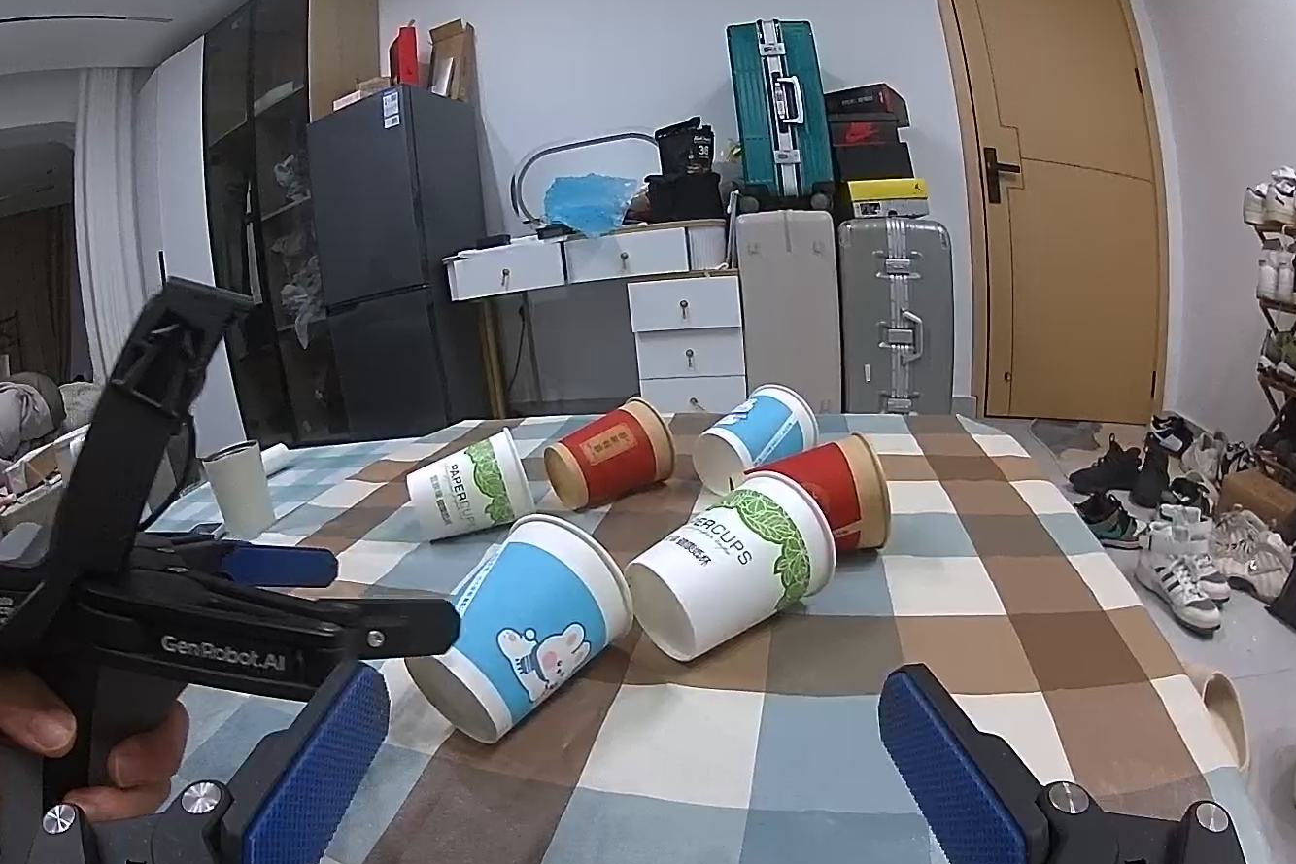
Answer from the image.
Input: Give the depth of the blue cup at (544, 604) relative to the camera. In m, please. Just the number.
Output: 0.239
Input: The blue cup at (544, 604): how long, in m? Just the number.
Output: 0.100
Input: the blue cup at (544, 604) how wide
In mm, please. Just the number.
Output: 61
